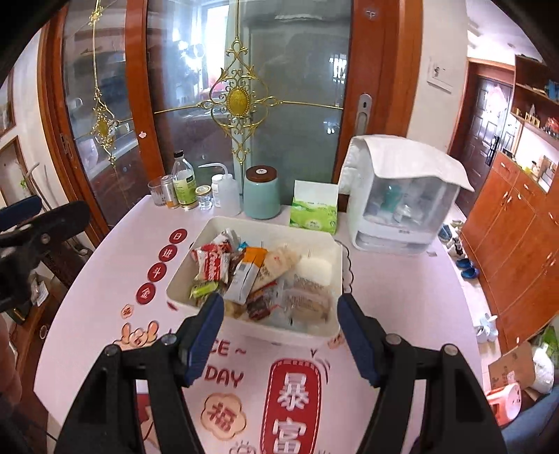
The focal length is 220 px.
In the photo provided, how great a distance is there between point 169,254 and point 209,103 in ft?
1.469

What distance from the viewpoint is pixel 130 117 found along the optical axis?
55.5cm

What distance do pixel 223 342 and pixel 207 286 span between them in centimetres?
11.9

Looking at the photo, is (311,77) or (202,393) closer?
(202,393)

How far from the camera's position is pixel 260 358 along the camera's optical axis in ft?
1.152

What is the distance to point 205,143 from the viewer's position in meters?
0.602

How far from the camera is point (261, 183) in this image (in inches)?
21.69

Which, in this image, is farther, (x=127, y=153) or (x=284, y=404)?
(x=127, y=153)

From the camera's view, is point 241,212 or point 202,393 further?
point 241,212

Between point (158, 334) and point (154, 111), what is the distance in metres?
0.662

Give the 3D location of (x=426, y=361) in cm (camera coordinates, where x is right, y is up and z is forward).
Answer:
(6.1, -5.1, 6.3)

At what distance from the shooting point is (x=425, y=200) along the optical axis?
419 mm

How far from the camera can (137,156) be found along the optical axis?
679 mm

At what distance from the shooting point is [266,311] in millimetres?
351

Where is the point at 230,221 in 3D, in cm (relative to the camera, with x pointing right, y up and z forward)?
(-11.8, 4.5, 49.9)

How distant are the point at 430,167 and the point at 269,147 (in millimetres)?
447

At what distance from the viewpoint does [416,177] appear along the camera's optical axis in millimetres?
361

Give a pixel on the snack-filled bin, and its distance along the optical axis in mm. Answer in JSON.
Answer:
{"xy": [181, 279], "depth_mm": 392}
